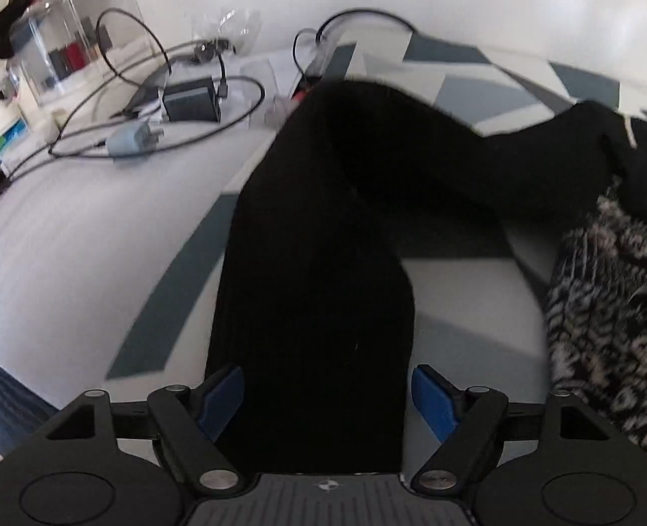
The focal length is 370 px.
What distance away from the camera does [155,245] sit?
22.7cm

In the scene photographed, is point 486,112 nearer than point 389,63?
Yes

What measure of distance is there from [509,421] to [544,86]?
1.390 ft

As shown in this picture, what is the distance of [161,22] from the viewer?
0.508m

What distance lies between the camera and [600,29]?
1.046ft

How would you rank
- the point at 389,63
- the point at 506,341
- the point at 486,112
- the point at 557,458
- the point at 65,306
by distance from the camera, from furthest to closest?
the point at 389,63
the point at 486,112
the point at 65,306
the point at 506,341
the point at 557,458

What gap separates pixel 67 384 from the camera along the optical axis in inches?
6.51

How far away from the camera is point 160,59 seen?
0.521m

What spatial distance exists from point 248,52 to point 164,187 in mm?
372

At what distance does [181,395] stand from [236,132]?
0.276 metres

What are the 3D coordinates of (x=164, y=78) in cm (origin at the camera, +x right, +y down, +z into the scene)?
(-23.8, -28.0, 48.0)

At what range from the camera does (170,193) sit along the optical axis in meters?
0.263

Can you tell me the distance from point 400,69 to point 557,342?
361mm

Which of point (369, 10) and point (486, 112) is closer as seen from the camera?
point (486, 112)

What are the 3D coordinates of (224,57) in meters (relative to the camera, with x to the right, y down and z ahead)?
(-0.139, -0.290, 0.462)

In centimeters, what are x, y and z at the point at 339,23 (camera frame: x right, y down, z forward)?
(2.1, -34.0, 45.4)

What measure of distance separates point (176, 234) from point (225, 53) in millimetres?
375

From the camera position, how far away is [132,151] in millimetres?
277

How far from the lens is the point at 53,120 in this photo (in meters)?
0.420

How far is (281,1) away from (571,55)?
0.415 meters

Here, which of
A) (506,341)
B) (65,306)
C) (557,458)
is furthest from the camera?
(65,306)

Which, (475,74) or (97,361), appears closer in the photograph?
(97,361)

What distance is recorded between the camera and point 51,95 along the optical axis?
0.429 meters
